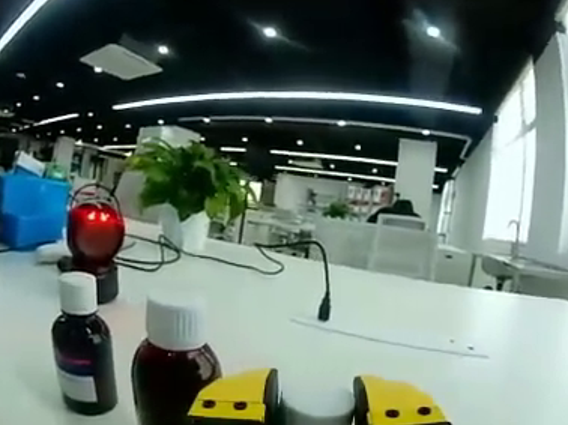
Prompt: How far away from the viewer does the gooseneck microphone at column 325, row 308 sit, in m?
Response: Depth: 0.463 m.

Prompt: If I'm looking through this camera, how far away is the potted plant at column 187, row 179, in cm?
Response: Depth: 81.7 cm.

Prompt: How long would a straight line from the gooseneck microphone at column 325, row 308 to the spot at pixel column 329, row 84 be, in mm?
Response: That's roughly 3969 mm.

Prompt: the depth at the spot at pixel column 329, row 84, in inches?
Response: 155.1 in.

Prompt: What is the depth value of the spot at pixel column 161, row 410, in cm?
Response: About 12.2 cm.

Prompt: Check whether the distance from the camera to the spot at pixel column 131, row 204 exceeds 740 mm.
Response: yes

